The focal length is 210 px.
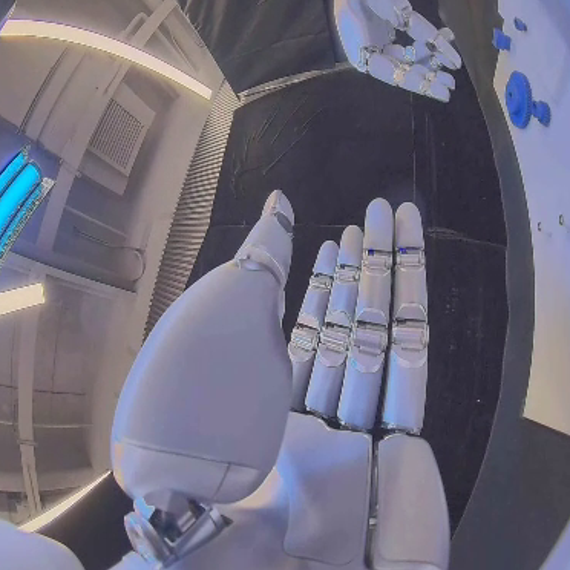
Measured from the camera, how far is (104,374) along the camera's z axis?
1342 mm

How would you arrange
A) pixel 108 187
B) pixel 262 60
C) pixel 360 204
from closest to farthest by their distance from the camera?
pixel 360 204 < pixel 262 60 < pixel 108 187

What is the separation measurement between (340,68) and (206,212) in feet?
3.494

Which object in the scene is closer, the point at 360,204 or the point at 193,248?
the point at 360,204

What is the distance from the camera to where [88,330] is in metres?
1.200

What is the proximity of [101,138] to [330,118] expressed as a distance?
1957mm

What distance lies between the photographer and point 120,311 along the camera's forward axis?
4.646ft

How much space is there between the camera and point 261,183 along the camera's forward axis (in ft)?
3.295

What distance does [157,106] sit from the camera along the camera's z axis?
68.55 inches

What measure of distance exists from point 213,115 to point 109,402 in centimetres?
215.8

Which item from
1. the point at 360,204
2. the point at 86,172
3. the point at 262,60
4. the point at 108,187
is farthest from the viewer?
the point at 108,187

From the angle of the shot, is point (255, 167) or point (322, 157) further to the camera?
point (255, 167)

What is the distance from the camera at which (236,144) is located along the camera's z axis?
3.856 feet

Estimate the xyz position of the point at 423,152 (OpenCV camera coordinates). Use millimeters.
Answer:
(549, -410, 652)

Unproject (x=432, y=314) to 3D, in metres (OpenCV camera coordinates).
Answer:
(0.466, 0.071, 0.559)

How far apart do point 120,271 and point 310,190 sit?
1802mm

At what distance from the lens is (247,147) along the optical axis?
3.660 ft

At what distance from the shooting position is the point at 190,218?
126.4 cm

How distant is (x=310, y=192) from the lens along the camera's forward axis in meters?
0.857

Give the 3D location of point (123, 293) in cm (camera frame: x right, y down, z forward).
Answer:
(-135.9, 5.1, 140.3)

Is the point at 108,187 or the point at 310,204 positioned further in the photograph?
the point at 108,187

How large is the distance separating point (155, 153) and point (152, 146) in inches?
4.22

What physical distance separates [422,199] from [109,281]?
7.369ft
